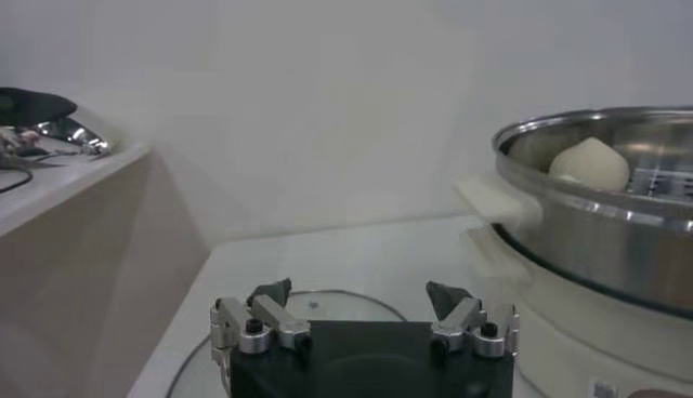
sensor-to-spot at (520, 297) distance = 32 centimetres
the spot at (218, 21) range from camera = 54 centimetres
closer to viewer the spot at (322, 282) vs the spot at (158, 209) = The spot at (322, 282)
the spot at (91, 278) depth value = 71 centimetres
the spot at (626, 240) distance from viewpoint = 22 centimetres
